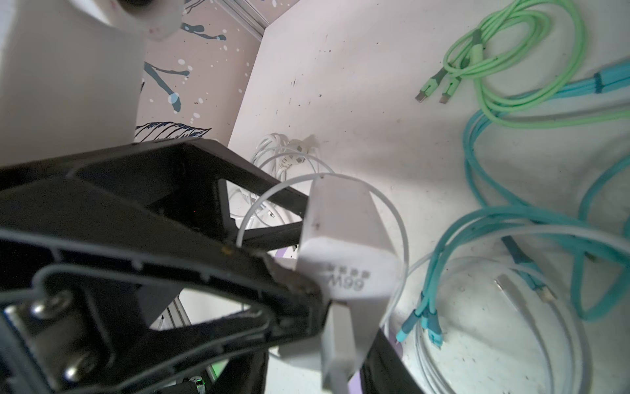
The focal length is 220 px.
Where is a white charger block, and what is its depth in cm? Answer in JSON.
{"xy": [346, 256], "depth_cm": 5.7}
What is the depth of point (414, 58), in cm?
24.7
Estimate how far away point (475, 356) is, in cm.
15.0
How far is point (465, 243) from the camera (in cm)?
16.9
